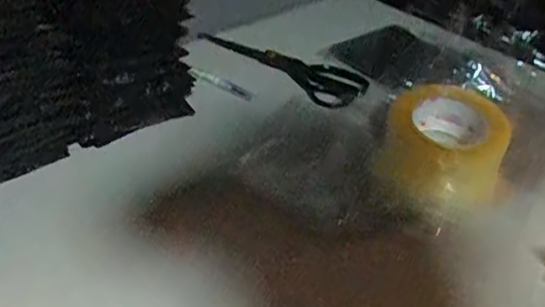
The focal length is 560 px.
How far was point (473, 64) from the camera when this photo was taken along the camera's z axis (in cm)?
66.4

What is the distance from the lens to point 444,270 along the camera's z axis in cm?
51.2

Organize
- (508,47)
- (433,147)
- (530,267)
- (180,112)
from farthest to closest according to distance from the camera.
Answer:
1. (508,47)
2. (180,112)
3. (433,147)
4. (530,267)

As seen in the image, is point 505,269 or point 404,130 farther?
point 404,130

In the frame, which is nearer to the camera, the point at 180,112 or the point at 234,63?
the point at 180,112

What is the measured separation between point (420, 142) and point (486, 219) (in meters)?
0.10

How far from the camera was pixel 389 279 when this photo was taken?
52.0cm

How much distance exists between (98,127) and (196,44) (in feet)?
0.85

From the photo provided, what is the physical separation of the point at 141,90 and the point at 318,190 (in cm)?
21.3

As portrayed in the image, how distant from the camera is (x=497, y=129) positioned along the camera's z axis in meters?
0.59

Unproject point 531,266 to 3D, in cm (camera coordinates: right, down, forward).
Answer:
(22.8, 9.9, 48.9)

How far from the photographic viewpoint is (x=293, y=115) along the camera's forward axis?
2.284ft

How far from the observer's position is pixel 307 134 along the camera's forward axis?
0.68m

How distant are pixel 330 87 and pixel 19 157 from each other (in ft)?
1.24

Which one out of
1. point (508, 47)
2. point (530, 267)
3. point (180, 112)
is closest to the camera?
point (530, 267)

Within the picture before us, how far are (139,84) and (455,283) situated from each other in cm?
36.8

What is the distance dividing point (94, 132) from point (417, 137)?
333 mm

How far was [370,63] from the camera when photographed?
89.1 cm

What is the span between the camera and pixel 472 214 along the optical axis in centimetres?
52.6

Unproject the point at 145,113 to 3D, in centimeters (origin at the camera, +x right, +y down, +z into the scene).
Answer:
(-13.7, -4.3, 59.9)

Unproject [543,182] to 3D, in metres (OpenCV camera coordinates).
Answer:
(0.324, 0.035, 0.664)

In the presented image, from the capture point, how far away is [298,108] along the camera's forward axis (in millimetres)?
694
